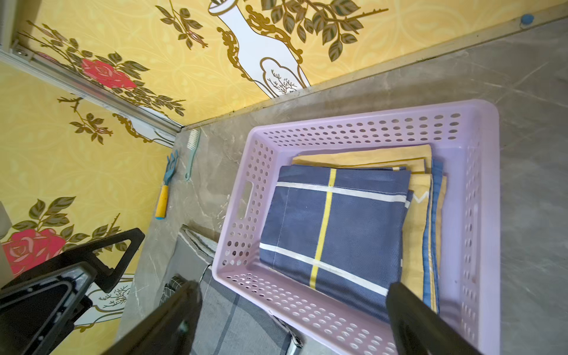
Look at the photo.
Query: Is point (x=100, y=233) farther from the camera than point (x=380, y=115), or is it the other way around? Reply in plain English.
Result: Comparing point (x=380, y=115) and point (x=100, y=233), the more distant object is point (x=100, y=233).
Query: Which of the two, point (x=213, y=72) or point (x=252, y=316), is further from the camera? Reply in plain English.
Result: Of point (x=213, y=72) and point (x=252, y=316), the more remote from the camera is point (x=213, y=72).
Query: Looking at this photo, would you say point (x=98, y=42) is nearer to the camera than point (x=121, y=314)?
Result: yep
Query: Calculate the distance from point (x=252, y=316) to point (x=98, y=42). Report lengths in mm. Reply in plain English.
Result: Point (x=98, y=42) lies at a distance from point (x=252, y=316) of about 635 mm.
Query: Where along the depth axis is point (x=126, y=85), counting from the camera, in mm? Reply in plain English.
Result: Measured from the camera, point (x=126, y=85) is 582 mm away.
